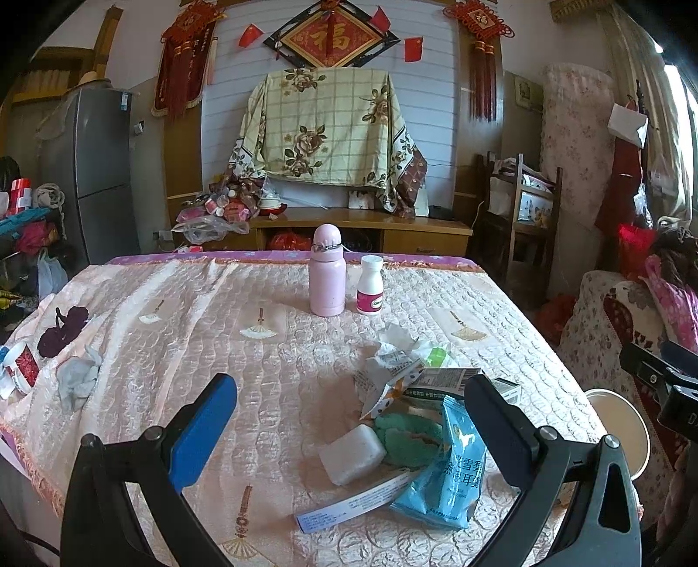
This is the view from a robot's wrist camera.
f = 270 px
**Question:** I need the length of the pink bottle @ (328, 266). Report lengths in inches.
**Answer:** 6.7 in

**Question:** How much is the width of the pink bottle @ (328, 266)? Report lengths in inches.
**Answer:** 2.6 in

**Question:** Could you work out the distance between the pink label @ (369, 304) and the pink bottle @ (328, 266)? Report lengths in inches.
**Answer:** 4.2 in

